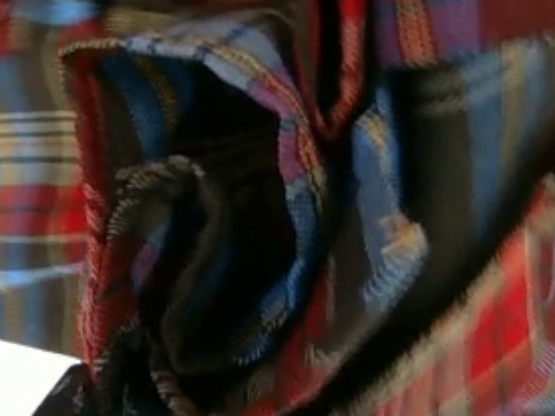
Q1. i need the depth for the spot at pixel <129, 330>
No need to be exact.
A1. Around 13 centimetres.

Q2. Looking at this photo, what's the depth of the plaid shirt at <461, 113>? No need to be exact.
A2. 14 centimetres, roughly.

Q3. Compute the depth of the spot at pixel <135, 358> in camera coordinates. No need to be exact.
A3. 13 centimetres from the camera.

Q4. Estimate depth: the spot at pixel <113, 330>. No need to be exact.
A4. Its depth is about 13 centimetres.

